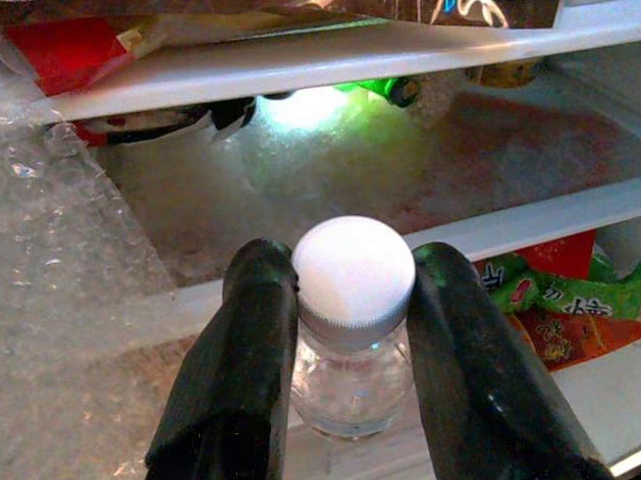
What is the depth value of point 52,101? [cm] 12.1 centimetres
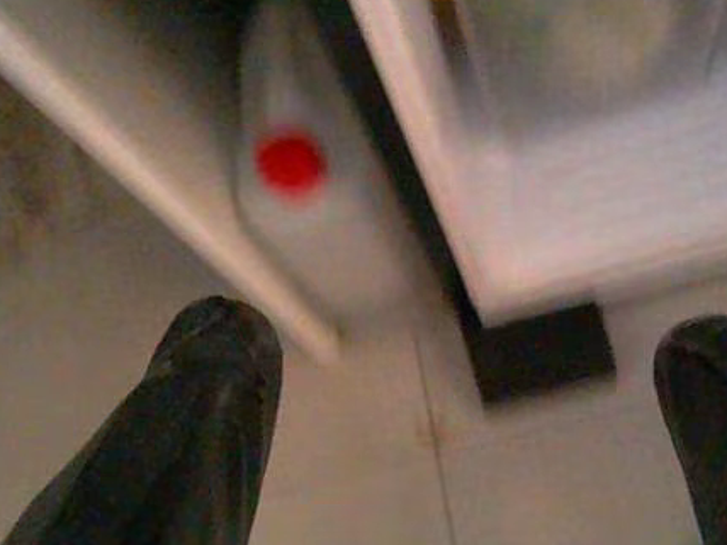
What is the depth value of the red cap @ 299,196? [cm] 42.5 centimetres
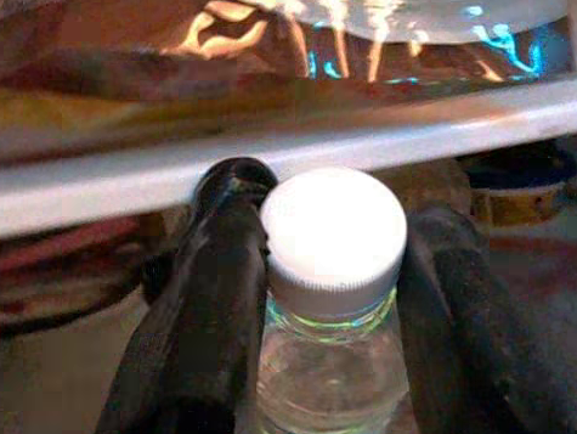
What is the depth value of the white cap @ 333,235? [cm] 8.6 centimetres
